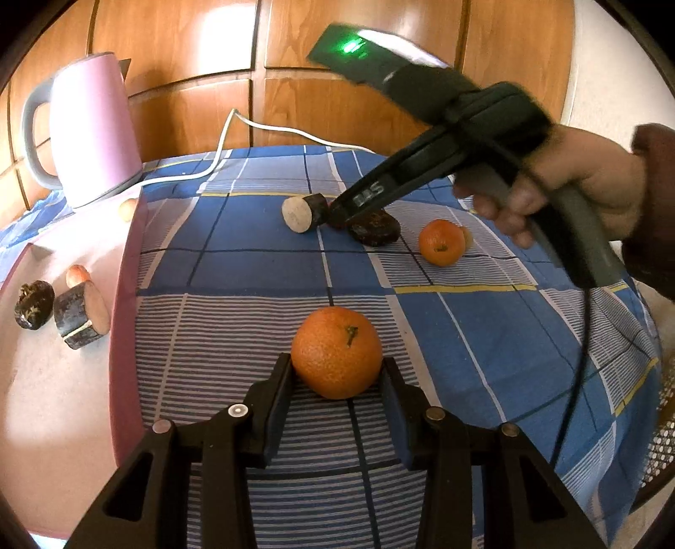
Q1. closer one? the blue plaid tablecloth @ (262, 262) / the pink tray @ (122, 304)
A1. the pink tray

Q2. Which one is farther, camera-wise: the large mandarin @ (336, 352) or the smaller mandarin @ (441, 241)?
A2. the smaller mandarin

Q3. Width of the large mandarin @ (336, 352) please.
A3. approx. 4.0 centimeters

